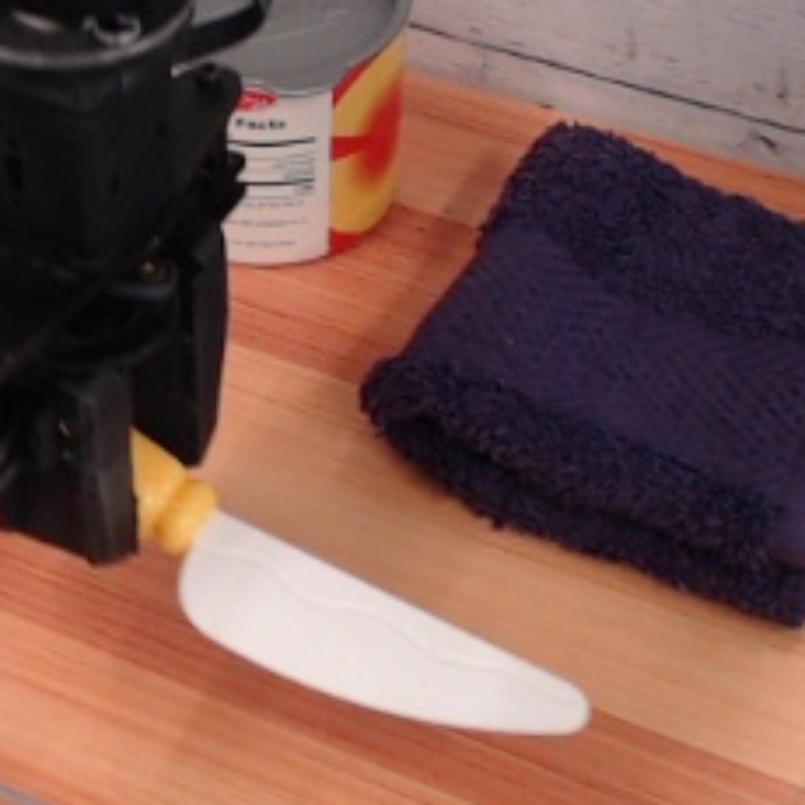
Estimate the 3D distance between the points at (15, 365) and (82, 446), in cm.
1.8
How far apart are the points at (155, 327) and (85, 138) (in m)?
0.074
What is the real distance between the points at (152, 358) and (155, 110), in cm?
6.6
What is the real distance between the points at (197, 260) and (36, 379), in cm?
4.5
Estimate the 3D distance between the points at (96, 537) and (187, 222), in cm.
6.0
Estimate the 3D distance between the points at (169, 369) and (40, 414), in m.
0.048
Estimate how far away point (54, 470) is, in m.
0.386
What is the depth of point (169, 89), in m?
0.357
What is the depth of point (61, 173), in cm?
34.5
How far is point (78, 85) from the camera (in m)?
0.331
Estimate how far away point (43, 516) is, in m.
0.396
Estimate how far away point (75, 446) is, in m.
0.364
